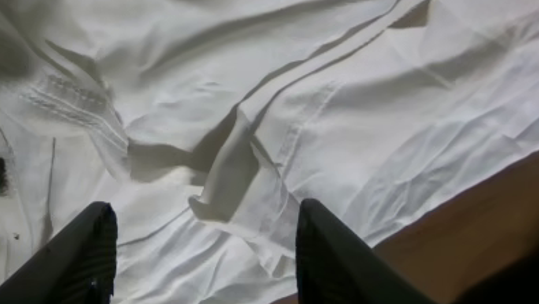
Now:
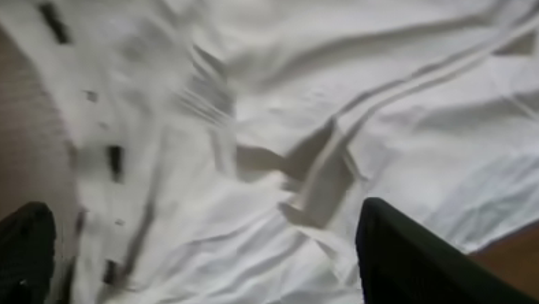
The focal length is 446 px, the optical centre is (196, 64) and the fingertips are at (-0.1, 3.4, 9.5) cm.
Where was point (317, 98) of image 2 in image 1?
[211, 87]
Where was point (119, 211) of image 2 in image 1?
[12, 225]
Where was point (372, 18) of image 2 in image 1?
[249, 0]
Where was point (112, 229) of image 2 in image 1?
[11, 244]
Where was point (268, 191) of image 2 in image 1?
[180, 188]
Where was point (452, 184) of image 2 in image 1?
[376, 160]
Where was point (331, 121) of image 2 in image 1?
[234, 109]
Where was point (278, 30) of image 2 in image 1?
[149, 20]
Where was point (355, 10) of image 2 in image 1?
out of view
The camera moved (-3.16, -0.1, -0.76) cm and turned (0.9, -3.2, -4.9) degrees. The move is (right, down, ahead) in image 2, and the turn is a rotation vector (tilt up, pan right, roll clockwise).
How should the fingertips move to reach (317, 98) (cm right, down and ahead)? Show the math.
Match in image 1: (211, 87)
Lens distortion: small
Corrected for the turn = (211, 87) rotated by (-0.9, 3.2, 4.9) degrees = (234, 96)
Shift in x = 234 − 317 = -83 px
Pixels from centre = 234 − 196 = 38 px
Depth = (focal length × move right − pixels from centre × move ahead) / shift = (446 × (-3.16) − 38 × (-0.76)) / (-83) = (-1409.36 − (-28.88)) / (-83) = -1380.48 / (-83) = 16.6 cm
Right of the camera = (x − centre x) × depth / focal length = (317 − 196) × 16.6 / 446 = 4.5 cm
Down from the camera = (y − centre y) × depth / focal length = (98 − 64) × 16.6 / 446 = 1.3 cm
Offset = (right, down, depth) − fingertips = (4.5, 1.3, 16.6) − (-0.1, 3.4, 9.5) = (4.6, -2.1, 7.1) cm
Would closing now pinch that exact spot? no
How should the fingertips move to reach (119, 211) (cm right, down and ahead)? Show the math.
Match in image 1: (12, 225)
Lens distortion: small
Corrected for the turn = (12, 225) rotated by (-0.9, 3.2, 4.9) degrees = (27, 214)
Shift in x = 27 − 119 = -92 px
Pixels from centre = 27 − 196 = -169 px
Depth = (focal length × move right − pixels from centre × move ahead) / shift = (446 × (-3.16) − (-169) × (-0.76)) / (-92) = (-1409.36 − 128.44) / (-92) = -1537.8 / (-92) = 16.7 cm
Right of the camera = (x − centre x) × depth / focal length = (119 − 196) × 16.7 / 446 = -2.9 cm
Down from the camera = (y − centre y) × depth / focal length = (211 − 64) × 16.7 / 446 = 5.5 cm
Offset = (right, down, depth) − fingertips = (-2.9, 5.5, 16.7) − (-0.1, 3.4, 9.5) = (-2.8, 2.1, 7.2) cm
Would closing now pinch that exact spot? no
